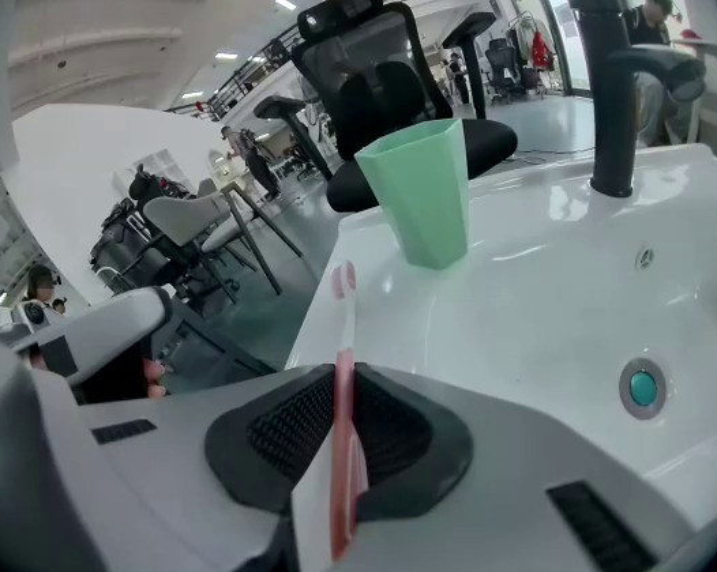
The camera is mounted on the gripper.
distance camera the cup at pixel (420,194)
Roughly 4.1 inches.
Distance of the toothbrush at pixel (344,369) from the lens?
It's 4.1 inches away.
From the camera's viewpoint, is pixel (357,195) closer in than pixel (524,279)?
No
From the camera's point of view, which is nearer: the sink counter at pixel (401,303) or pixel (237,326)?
The sink counter at pixel (401,303) is the nearer one.
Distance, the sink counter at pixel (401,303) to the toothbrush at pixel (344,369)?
They're about 2.5 inches apart.
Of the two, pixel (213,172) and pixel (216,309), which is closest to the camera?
The nearer one is pixel (216,309).
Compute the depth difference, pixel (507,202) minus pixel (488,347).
Pixel (507,202) is farther by 2.3 inches.
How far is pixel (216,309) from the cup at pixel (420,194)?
I'd say 63.6 inches.
